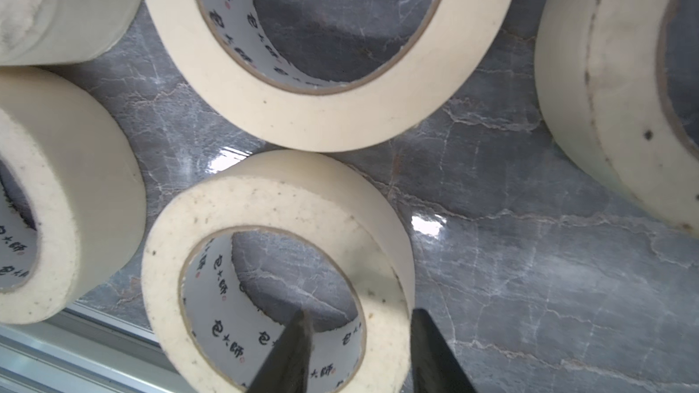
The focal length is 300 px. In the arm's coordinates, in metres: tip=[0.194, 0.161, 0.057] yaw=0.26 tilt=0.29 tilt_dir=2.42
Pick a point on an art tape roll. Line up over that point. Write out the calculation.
Art tape roll: at (5, 118)
Going straight down, the gripper lands at: (363, 300)
Offset right in the image ≈ -0.153 m
Offset up in the image ≈ 0.055 m
Image right, in the arm's axes = (cos(yaw), sin(yaw)) = (cos(0.26), sin(0.26)) = (0.966, 0.257)
Image up, in the arm's axes = (-sin(yaw), cos(yaw)) = (-0.257, 0.966)
Move = offset right × image right + offset up × image up = -0.153 × (0.966, 0.257) + 0.055 × (-0.257, 0.966) = (-0.162, 0.014) m
New position = tip + move = (0.194, 0.161) + (-0.162, 0.014) = (0.032, 0.175) m
Length of the move = √((-0.162)² + 0.014²) = 0.163 m
Lined up before the move (within 0.02 m)? 0.163 ≥ 0.02, so no
